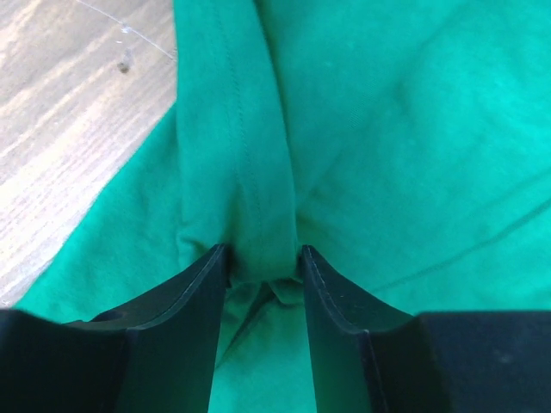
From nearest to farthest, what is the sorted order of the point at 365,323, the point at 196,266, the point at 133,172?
1. the point at 365,323
2. the point at 196,266
3. the point at 133,172

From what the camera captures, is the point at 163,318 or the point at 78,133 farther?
the point at 78,133

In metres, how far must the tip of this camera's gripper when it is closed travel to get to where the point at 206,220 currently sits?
0.030

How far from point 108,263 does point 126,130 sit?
6.1cm

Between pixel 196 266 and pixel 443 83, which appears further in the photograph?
pixel 443 83

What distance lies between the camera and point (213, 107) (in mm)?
145

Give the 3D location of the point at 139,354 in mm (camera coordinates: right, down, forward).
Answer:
(-23, 24, 55)

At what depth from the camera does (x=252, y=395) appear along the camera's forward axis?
0.548ft

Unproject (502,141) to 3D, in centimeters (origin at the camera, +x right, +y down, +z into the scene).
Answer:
(10.8, -3.3, 16.1)

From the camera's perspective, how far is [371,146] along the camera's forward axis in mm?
158

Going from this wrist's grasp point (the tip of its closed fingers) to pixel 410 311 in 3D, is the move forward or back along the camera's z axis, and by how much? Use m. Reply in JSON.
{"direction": "forward", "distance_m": 0.020}

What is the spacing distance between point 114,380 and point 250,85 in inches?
4.84

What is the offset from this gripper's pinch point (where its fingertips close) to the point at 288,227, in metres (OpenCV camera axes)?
(0.011, -0.011, 0.002)

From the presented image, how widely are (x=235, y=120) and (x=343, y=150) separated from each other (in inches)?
2.02

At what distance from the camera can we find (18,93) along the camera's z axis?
0.476ft

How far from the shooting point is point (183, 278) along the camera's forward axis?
0.103 m

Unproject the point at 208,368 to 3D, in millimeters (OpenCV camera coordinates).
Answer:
(-22, 51, 107)

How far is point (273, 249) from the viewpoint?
5.88 inches

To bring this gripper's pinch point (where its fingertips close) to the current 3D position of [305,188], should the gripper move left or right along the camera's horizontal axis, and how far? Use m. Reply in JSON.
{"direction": "right", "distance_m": 0.019}

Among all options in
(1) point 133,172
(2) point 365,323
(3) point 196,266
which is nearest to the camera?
(2) point 365,323

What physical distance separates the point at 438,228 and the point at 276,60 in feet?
0.362

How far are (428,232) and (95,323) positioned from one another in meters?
0.148

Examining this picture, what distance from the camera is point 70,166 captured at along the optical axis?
15.0cm

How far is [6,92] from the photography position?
0.475 feet

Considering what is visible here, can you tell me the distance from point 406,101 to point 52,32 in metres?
0.160

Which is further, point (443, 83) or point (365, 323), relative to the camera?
point (443, 83)

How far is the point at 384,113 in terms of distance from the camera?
0.515 feet
